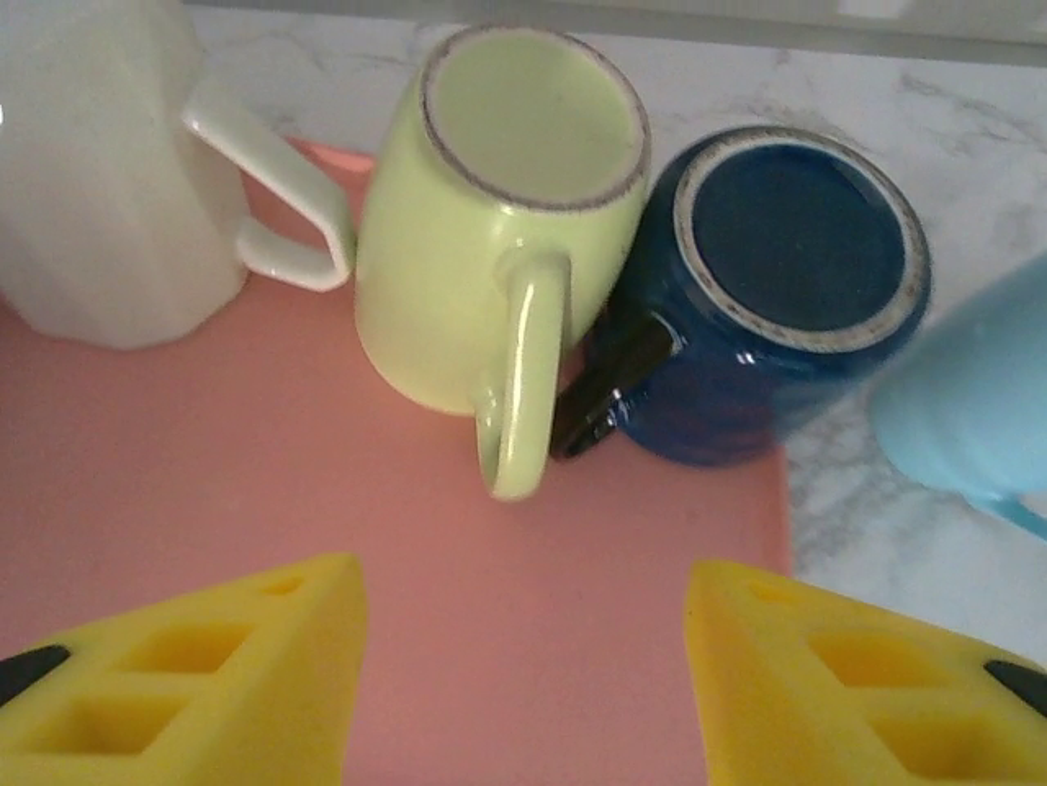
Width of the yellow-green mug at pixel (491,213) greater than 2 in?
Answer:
Yes
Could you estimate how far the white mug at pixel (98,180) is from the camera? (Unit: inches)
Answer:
Looks like 5.8 in.
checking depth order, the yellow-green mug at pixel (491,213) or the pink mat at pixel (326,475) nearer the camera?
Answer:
The nearer one is the yellow-green mug.
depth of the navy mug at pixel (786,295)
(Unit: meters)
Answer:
Depth: 0.166 m.
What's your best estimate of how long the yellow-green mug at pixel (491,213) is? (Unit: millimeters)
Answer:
122 mm end to end.
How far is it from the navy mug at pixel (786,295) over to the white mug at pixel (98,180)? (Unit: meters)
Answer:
approx 0.170 m
